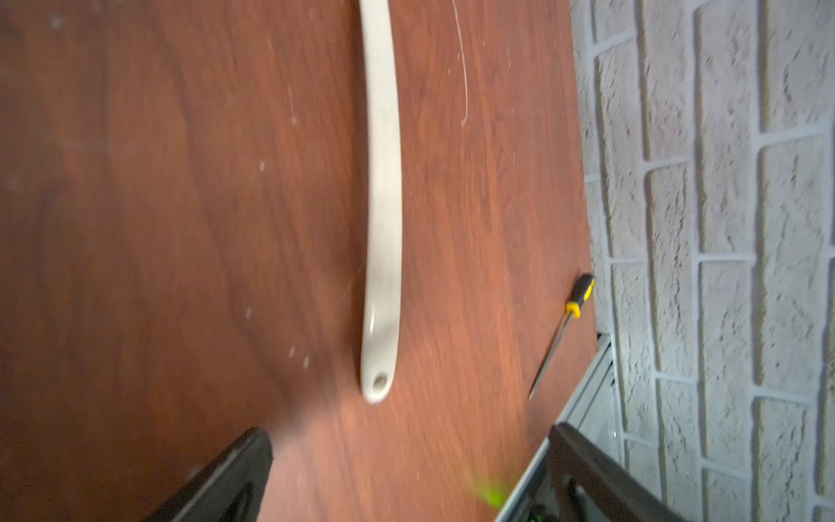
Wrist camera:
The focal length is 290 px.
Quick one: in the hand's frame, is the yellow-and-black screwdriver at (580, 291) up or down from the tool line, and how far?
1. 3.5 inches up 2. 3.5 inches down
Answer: 2. 3.5 inches down
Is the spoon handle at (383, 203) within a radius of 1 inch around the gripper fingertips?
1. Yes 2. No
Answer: 2. No
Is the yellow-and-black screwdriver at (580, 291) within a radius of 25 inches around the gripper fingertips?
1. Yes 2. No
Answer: 1. Yes
